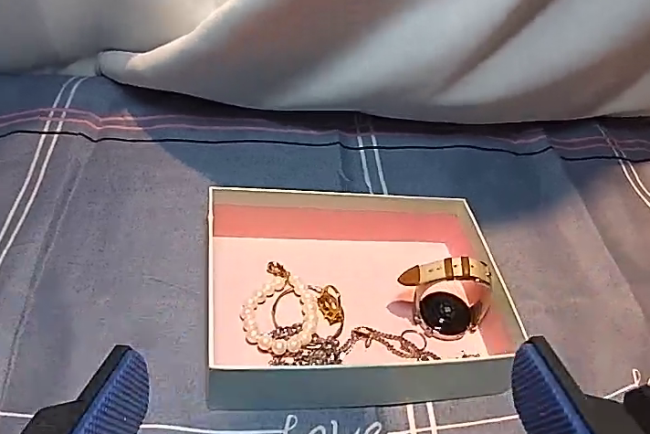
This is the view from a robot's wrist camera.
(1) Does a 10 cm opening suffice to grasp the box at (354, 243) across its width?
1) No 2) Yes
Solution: 1
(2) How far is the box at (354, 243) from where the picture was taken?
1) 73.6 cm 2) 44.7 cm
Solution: 2
